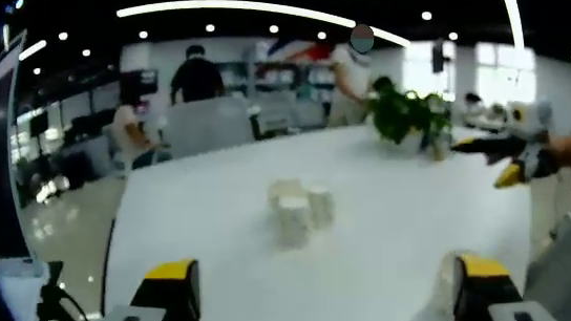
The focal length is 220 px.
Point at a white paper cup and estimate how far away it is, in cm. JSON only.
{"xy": [292, 208], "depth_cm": 36.1}
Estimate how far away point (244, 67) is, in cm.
474.7
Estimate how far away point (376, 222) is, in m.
0.45
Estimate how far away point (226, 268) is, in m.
0.32
